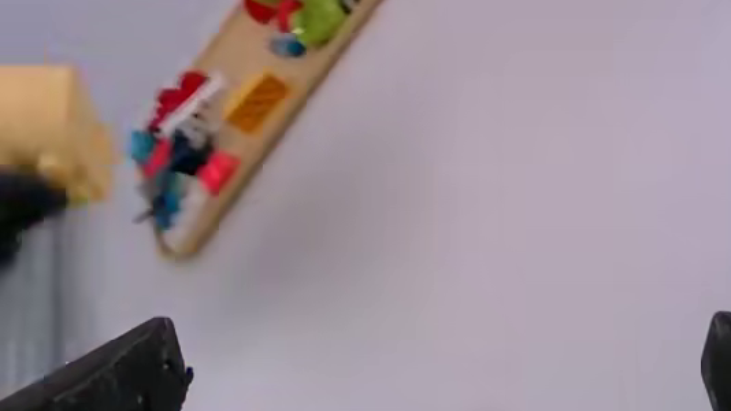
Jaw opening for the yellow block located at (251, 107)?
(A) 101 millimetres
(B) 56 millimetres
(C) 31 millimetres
C
